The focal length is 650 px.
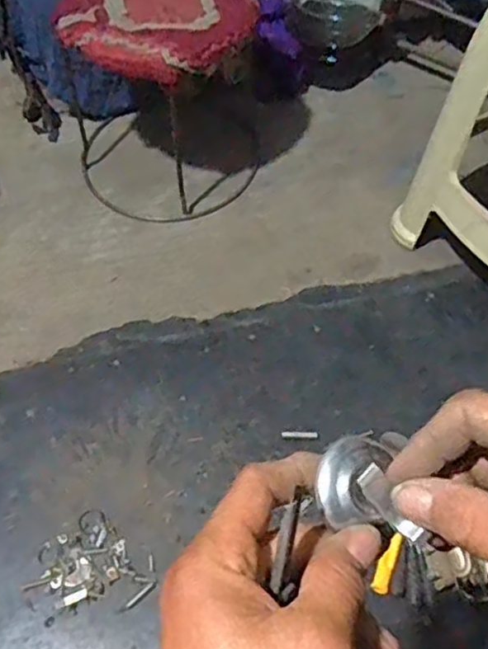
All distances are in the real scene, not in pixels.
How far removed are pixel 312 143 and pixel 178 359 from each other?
18.17 inches

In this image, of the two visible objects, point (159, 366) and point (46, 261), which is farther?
point (46, 261)

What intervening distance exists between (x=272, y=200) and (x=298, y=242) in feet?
0.285

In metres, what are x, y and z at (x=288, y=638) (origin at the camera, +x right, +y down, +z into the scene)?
(0.015, 0.105, 0.216)

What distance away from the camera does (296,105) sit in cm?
108.0

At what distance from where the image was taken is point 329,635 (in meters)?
0.218

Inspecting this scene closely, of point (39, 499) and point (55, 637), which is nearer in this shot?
point (55, 637)

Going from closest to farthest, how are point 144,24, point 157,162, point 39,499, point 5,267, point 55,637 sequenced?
point 55,637 → point 39,499 → point 144,24 → point 5,267 → point 157,162

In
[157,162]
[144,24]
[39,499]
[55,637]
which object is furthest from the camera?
[157,162]

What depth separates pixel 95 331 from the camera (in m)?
0.838

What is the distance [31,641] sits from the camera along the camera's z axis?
2.056ft

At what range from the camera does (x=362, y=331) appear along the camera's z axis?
0.849 meters

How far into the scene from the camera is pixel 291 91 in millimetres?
1080

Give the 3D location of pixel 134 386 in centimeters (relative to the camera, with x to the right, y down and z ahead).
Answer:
(-13.4, 7.6, 78.8)

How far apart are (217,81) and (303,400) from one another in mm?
516

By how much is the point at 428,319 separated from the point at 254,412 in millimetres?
268

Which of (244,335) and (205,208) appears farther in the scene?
(205,208)

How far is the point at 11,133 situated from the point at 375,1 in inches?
23.88

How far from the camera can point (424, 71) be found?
43.55 inches

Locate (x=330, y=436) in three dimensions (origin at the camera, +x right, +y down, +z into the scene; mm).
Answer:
(103, 134, 775)

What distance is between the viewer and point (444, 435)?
10.67 inches

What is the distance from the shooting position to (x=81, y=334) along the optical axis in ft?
2.735
